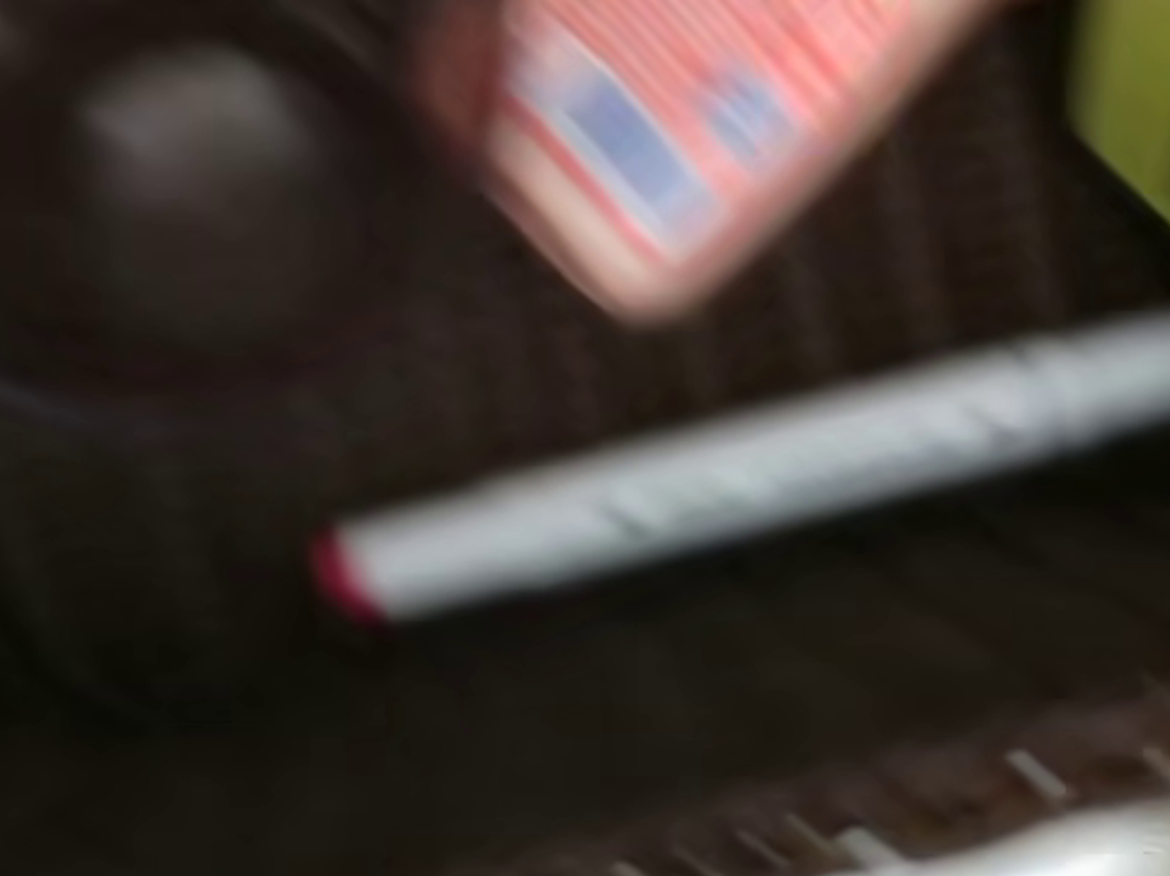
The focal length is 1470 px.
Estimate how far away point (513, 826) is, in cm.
18.9
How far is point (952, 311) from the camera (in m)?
0.255
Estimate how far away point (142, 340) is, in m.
0.238
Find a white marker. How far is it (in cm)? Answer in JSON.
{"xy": [794, 469], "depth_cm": 25.0}
